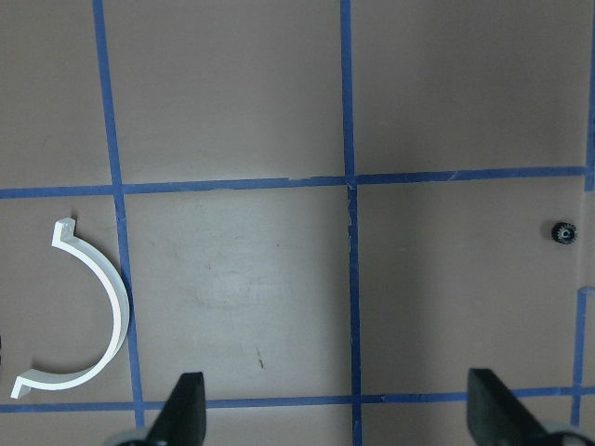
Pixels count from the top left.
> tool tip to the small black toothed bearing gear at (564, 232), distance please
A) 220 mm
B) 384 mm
B) 384 mm
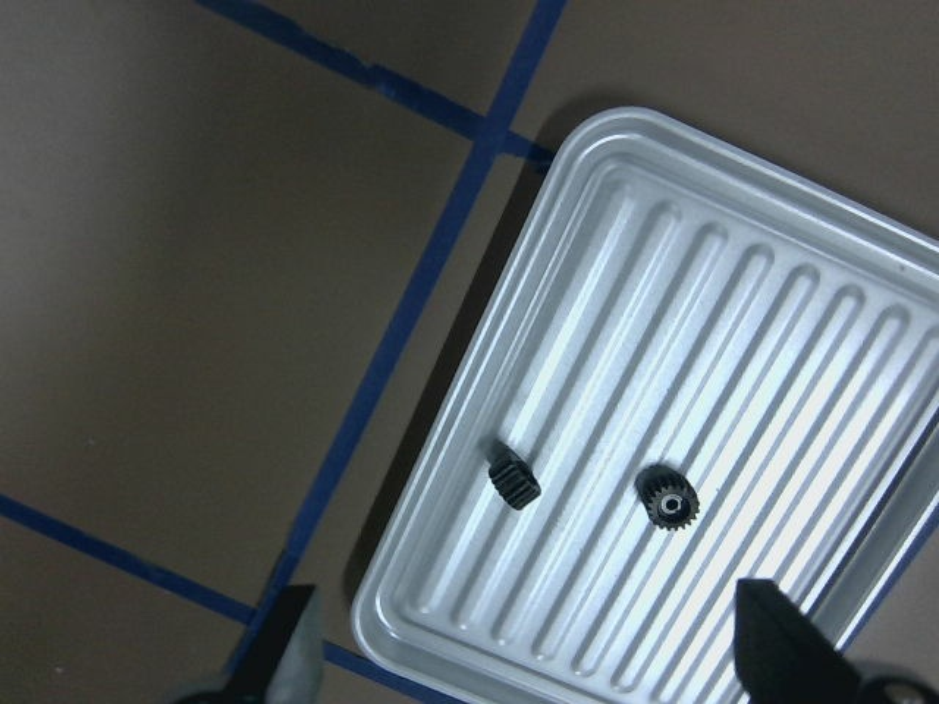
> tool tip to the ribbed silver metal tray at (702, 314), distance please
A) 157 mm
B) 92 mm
A) 157 mm
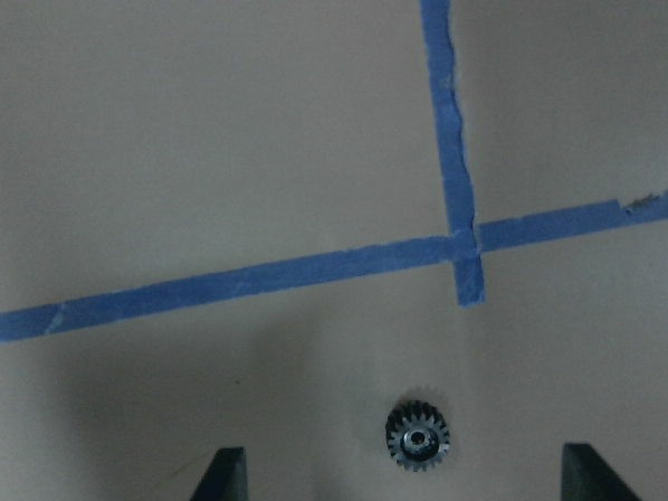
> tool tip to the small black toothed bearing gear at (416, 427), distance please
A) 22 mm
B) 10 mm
A) 22 mm
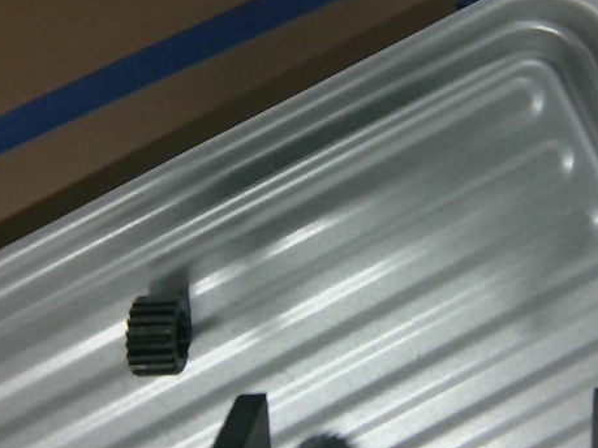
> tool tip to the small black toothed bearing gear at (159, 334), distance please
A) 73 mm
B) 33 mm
A) 73 mm
